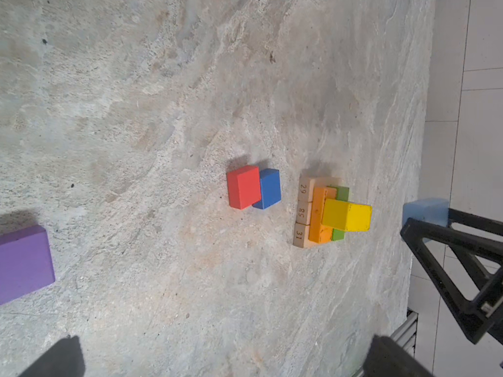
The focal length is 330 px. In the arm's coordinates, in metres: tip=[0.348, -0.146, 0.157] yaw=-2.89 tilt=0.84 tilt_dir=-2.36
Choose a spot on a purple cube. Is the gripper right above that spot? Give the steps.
Purple cube: at (17, 255)
Going straight down, the gripper lands at: (49, 242)
Offset right in the picture ~ -0.021 m
Offset up in the picture ~ 0.000 m
Picture right, in the arm's axes = (cos(yaw), sin(yaw)) = (cos(-2.89), sin(-2.89)) = (-0.969, -0.249)
Picture up, in the arm's axes = (-sin(yaw), cos(yaw)) = (0.249, -0.969)
Move = offset right * picture right + offset up * picture up = -0.021 * (-0.969, -0.249) + 0.000 * (0.249, -0.969) = (0.020, 0.005) m
Goal = tip + move = (0.348, -0.146) + (0.020, 0.005) = (0.368, -0.141) m
Length of the move = sqrt(0.020**2 + 0.005**2) = 0.021 m
Lined up (within 0.02 m)? 0.021 >= 0.02, so no
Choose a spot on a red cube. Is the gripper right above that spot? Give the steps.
Red cube: at (243, 177)
Going straight down, the gripper lands at: (49, 242)
Offset right in the picture ~ 0.153 m
Offset up in the picture ~ 0.025 m
Picture right, in the arm's axes = (cos(yaw), sin(yaw)) = (cos(-2.89), sin(-2.89)) = (-0.969, -0.249)
Picture up, in the arm's axes = (-sin(yaw), cos(yaw)) = (0.249, -0.969)
Move = offset right * picture right + offset up * picture up = 0.153 * (-0.969, -0.249) + 0.025 * (0.249, -0.969) = (-0.142, -0.062) m
Goal = tip + move = (0.348, -0.146) + (-0.142, -0.062) = (0.206, -0.208) m
Length of the move = sqrt((-0.142)**2 + (-0.062)**2) = 0.155 m
Lined up (within 0.02 m)? 0.155 >= 0.02, so no
